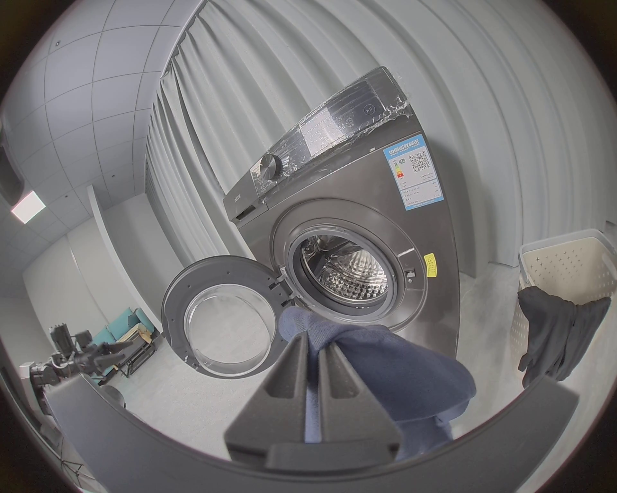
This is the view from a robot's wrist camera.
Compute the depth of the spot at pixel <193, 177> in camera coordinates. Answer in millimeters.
1205 mm

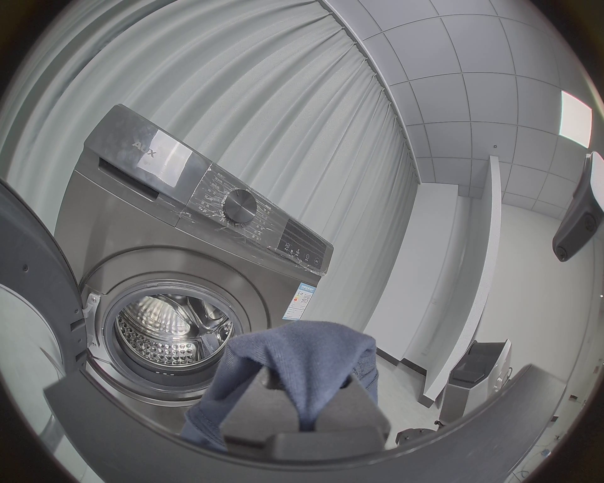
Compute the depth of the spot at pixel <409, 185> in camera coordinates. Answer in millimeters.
2222 mm

